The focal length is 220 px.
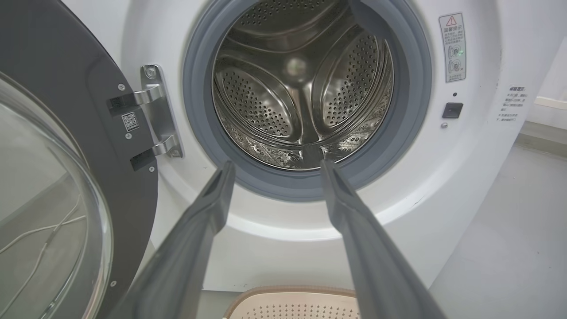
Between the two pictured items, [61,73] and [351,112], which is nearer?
[61,73]

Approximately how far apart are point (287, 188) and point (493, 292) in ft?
2.021

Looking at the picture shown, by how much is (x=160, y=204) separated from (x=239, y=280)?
258mm

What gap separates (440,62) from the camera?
0.268 m

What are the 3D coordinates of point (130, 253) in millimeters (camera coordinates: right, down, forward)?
(-201, 132, 286)

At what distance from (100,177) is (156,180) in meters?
0.077

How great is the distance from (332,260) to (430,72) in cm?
37.3

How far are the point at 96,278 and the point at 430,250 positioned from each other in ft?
1.692

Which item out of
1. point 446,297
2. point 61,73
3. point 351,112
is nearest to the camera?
point 61,73

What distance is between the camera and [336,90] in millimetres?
680

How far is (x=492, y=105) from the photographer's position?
27.2 cm

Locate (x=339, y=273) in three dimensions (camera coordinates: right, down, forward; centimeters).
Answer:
(12.5, 25.7, 46.8)

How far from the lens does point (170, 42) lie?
275 millimetres

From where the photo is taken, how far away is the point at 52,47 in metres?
0.182

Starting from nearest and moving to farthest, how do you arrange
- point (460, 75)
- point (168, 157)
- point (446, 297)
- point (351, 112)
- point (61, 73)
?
point (61, 73) → point (460, 75) → point (168, 157) → point (446, 297) → point (351, 112)

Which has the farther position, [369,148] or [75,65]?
[369,148]

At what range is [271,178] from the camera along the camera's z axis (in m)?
0.403

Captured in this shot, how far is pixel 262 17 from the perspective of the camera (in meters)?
0.565

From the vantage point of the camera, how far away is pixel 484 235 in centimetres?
67.7

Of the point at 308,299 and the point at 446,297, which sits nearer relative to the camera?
the point at 308,299

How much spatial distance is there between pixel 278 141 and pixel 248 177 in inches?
15.47

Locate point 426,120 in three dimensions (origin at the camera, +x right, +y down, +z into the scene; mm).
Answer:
(207, -48, 310)

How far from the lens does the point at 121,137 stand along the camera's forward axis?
25.5 centimetres
